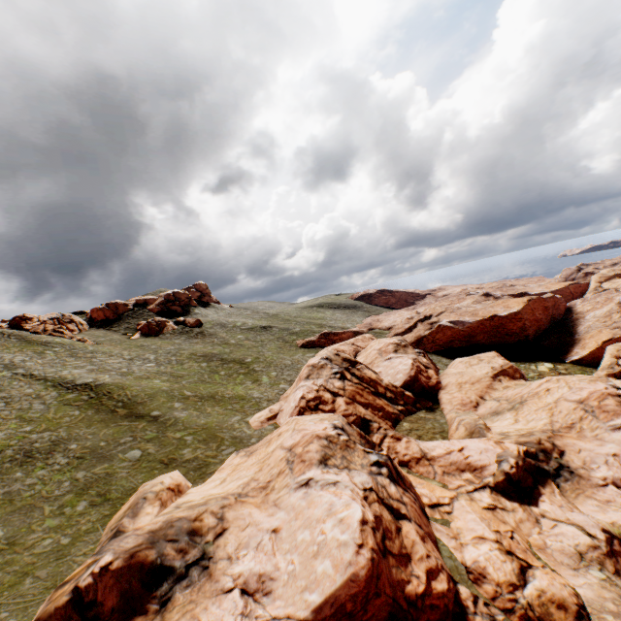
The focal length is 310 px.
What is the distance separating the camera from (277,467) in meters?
21.3

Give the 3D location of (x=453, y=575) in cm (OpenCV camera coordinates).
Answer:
(832, 1542, 1805)

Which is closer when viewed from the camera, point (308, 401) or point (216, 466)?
point (216, 466)

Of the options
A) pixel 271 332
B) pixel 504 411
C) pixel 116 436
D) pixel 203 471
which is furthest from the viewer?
pixel 271 332

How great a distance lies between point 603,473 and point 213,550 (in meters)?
28.6

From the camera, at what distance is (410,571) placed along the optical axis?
14.9 metres

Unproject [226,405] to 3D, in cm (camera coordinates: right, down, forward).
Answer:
(-1008, 1136, 3728)

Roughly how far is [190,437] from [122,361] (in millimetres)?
25794

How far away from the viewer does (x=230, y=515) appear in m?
18.5

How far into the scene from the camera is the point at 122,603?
47.1 feet

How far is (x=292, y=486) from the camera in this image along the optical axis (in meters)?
19.0

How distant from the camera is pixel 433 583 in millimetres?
14758

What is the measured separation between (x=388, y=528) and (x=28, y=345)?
54521mm

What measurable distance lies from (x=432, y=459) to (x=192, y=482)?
20.4 metres

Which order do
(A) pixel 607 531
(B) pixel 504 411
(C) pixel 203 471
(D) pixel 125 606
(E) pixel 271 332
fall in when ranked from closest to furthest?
(D) pixel 125 606 < (A) pixel 607 531 < (C) pixel 203 471 < (B) pixel 504 411 < (E) pixel 271 332

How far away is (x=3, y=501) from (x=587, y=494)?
41476mm

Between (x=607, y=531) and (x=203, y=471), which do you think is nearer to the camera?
(x=607, y=531)

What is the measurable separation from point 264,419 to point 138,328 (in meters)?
44.8

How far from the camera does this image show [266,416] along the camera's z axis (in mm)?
34969

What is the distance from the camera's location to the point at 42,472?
2405cm

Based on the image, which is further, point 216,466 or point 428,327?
point 428,327

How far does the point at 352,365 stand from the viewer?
4000 cm

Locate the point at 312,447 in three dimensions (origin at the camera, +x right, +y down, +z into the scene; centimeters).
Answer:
(16, 923, 2088)
